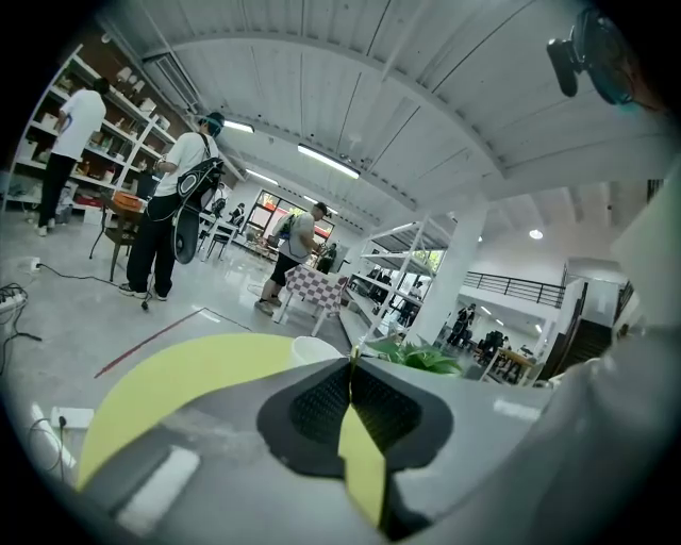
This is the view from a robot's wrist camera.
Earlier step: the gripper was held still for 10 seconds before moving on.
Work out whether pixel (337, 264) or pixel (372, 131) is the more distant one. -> Pixel (337, 264)
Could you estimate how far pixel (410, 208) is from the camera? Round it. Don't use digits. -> Two hundred eighty-four centimetres
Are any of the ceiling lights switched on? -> Yes, several lights on the ceiling are glowing.
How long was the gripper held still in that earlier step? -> 10 seconds
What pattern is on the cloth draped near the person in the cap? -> A checkered pattern
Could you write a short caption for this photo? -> A fisheye view of a bright, open workshop-like room with several people standing among shelves and tables.
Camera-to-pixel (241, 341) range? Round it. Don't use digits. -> Thirty-one centimetres
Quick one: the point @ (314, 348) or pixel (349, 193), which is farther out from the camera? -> Pixel (349, 193)
